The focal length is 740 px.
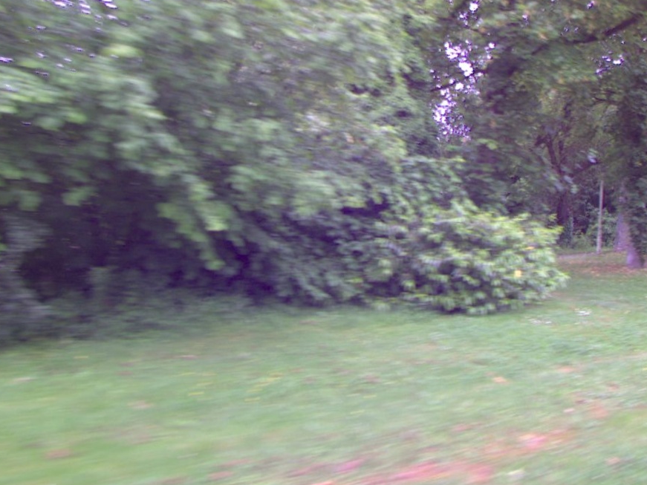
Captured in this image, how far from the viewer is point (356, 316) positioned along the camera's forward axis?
9.18 m

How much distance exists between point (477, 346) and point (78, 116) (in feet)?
14.8

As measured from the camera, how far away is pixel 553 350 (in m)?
7.75

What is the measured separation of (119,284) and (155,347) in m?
1.64

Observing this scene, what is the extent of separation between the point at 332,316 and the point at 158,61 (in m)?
4.27

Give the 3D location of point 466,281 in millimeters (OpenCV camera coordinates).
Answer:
(2046, 531, 10553)

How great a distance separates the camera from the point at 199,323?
8.51m

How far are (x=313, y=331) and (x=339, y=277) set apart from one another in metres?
1.68

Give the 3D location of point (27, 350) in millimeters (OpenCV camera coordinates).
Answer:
(-2790, 985, 6974)

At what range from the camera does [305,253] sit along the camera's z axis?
1048 cm

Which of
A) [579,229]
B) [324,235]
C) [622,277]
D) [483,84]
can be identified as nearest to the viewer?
[324,235]

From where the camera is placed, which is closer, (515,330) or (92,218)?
(515,330)

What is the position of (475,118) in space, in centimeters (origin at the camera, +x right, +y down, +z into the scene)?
(289, -228, 1406)

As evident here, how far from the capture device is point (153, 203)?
27.0ft

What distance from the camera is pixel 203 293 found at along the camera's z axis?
10027mm

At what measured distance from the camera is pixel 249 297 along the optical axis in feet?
32.4

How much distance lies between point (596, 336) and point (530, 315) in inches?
51.7

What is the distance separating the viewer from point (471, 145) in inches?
536

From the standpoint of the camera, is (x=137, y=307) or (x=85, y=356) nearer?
(x=85, y=356)

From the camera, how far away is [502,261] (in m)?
10.2

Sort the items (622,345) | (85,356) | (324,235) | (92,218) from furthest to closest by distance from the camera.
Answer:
(324,235) → (92,218) → (622,345) → (85,356)

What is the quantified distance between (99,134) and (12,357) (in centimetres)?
210

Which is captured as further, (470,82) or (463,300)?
(470,82)
